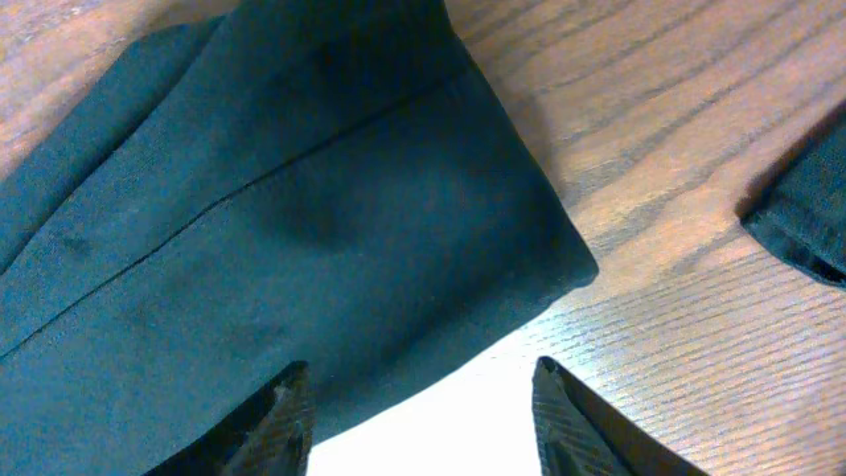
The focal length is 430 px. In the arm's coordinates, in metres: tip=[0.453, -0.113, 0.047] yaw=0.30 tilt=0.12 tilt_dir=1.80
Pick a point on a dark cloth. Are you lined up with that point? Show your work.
Dark cloth: pixel (283, 205)
Going straight down, the gripper lands at: (418, 290)
Error right in the picture ≈ -0.043 m
Error up in the picture ≈ 0.030 m
Picture right, in the arm's axes = (cos(yaw), sin(yaw)) = (cos(0.30), sin(0.30)) = (0.955, 0.296)
Picture up, in the arm's axes = (-sin(yaw), cos(yaw)) = (-0.296, 0.955)
Move = error right · picture right + error up · picture up = -0.043 · (0.955, 0.296) + 0.030 · (-0.296, 0.955) = (-0.050, 0.016) m
Target = tip + move = (0.453, -0.113) + (-0.050, 0.016) = (0.403, -0.097) m
Length of the move = √((-0.050)² + 0.016²) = 0.052 m
Lined up (within 0.02 m)? 0.052 ≥ 0.02, so no
